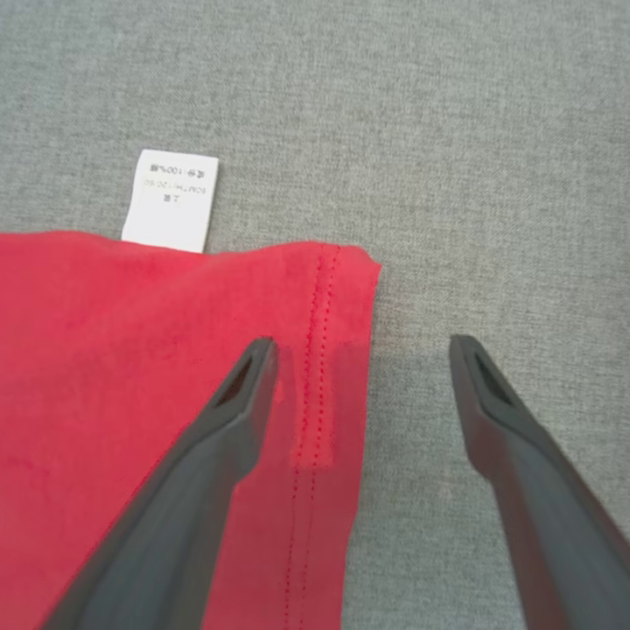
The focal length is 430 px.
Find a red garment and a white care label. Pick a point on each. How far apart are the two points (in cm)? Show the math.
Red garment: pixel (10, 360), depth ~ 12.6 cm
White care label: pixel (173, 180), depth ~ 13.7 cm
Gap across the image ~ 7.2 cm
Depth gap = 13.7 - 12.6 = 1.1 cm
Total distance = sqrt(gap across the image**2 + depth gap**2) = sqrt(7.2**2 + 1.1**2) = 7.3 cm
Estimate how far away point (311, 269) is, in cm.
12.2
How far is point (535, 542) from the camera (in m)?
0.063
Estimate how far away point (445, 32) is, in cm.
15.3
